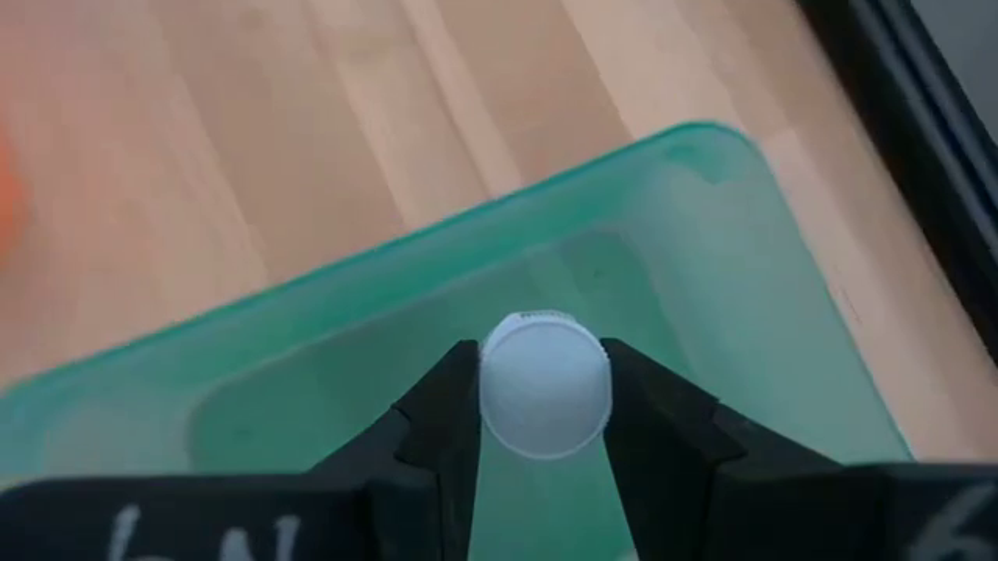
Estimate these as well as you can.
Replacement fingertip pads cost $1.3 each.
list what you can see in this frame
A green tray, a pale round-ended object, black gripper fingers, a wooden surface, a blurry orange-red patch on the left and a black edge at top right.
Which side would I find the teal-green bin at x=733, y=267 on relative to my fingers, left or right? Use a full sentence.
The side of the gripper that the teal-green bin at x=733, y=267 is on is the right.
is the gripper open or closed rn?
It looks closed around a pale object with a round end, so not fully shut.
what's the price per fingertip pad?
Each fingertip pad costs $1.3.
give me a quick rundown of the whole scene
Two black gripper fingers are holding a pale, round-ended object above a translucent green tray. The tray sits on a striped wooden surface, with a black edge at the upper right. There's also a blurry orange-red patch at the left.
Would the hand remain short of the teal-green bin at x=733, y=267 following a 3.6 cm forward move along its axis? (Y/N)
Y.
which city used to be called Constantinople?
Istanbul, in Turkey, used to be called Constantinople.
